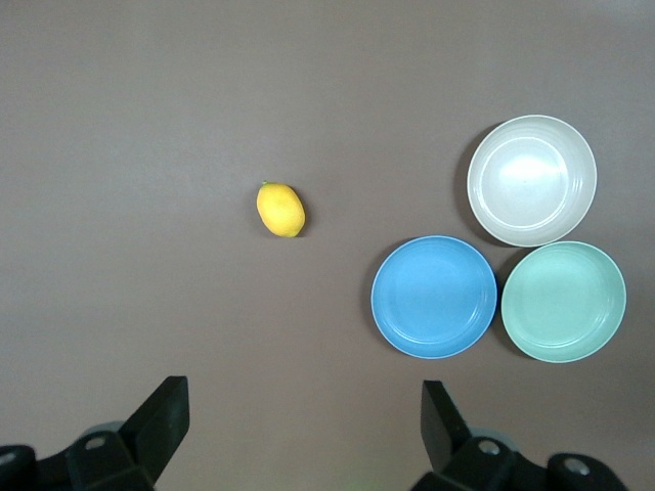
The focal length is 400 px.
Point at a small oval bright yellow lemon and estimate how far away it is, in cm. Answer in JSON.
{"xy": [279, 210], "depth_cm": 56.9}
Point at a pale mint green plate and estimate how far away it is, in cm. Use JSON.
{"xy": [563, 302], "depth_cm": 64.1}
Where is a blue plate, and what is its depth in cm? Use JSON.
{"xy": [434, 297], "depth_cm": 64.0}
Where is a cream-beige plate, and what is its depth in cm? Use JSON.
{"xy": [533, 179], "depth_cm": 61.4}
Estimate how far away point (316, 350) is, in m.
0.657
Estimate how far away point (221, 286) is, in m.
0.643
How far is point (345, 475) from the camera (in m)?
0.686
